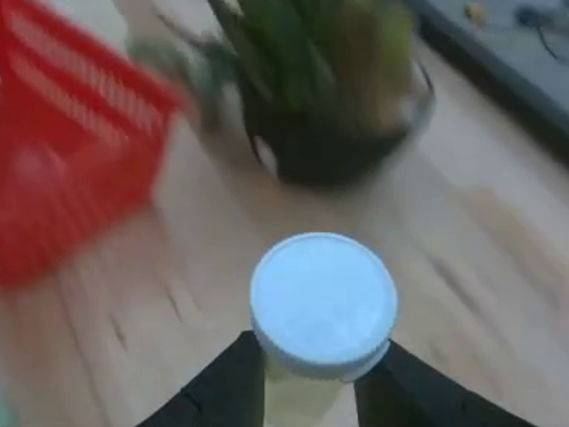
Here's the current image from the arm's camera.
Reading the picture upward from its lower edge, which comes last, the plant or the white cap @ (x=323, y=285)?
The plant.
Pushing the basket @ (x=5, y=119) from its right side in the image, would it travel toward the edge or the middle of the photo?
The edge.
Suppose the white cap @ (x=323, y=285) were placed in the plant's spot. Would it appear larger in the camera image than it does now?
No.
